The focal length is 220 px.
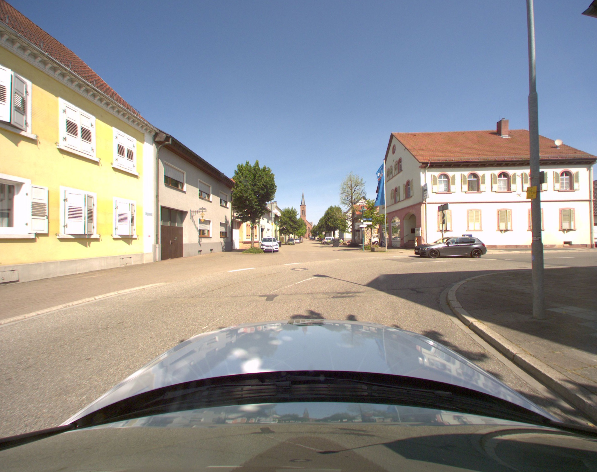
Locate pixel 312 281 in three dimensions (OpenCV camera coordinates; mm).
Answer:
(316, 1526, 7333)

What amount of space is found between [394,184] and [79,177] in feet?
94.5

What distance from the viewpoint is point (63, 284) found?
6.69 meters

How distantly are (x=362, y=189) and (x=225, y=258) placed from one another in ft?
80.2

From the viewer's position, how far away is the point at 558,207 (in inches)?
840

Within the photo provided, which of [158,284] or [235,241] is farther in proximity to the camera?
[235,241]

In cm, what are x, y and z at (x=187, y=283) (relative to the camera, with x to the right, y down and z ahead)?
(-363, 153, 704)

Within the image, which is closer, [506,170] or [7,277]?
[7,277]

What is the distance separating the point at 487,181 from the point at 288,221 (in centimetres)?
3542

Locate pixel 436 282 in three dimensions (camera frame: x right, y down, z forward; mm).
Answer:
(4175, 1470, 6973)

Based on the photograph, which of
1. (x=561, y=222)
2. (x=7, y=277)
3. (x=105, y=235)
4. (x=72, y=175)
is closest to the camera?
(x=7, y=277)

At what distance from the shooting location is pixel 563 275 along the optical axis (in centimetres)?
724

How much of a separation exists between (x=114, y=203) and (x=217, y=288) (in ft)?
24.6

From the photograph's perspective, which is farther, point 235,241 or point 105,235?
point 235,241

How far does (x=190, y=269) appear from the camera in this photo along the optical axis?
9976 millimetres

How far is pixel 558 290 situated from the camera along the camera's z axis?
509cm

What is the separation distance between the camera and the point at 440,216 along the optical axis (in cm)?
2170

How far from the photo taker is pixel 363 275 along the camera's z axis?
8.46 meters

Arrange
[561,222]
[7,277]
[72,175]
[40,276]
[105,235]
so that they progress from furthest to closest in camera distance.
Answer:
1. [561,222]
2. [105,235]
3. [72,175]
4. [40,276]
5. [7,277]

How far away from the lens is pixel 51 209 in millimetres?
7588

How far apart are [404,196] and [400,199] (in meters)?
1.18

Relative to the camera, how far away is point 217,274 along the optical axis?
8.71 m

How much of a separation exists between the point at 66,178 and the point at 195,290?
6.79 metres
